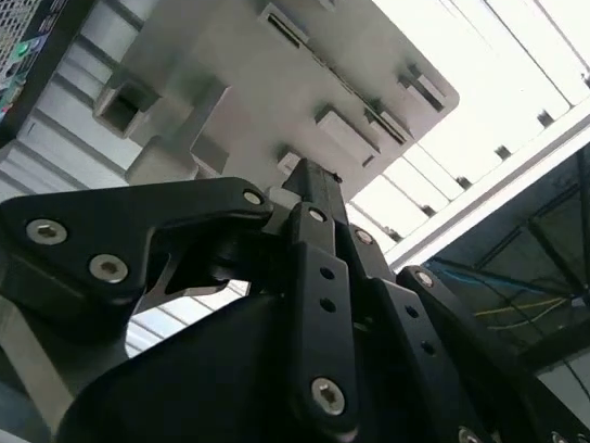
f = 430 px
1. Does point (x=264, y=162) fall at a range of less than 300 millimeters from the camera? Yes or no?
No
2. Does point (x=424, y=320) fall at a range of less than 40 millimeters from the camera? Yes or no?
No
3. Does point (x=436, y=229) fall at a range of less than 310 millimeters from the camera? Yes or no?
No
4. Does point (x=537, y=148) fall at a range of less than 700 millimeters from the camera? Yes or no?
Yes
5. Does point (x=436, y=271) fall at a range of less than 600 millimeters from the camera? Yes or no?
No
6. Does point (x=349, y=254) fall at a range of less than 300 millimeters from the camera? Yes or no?
Yes
7. Distance between point (x=264, y=162) and point (x=436, y=271) please
Give it in mm.
1154 millimeters
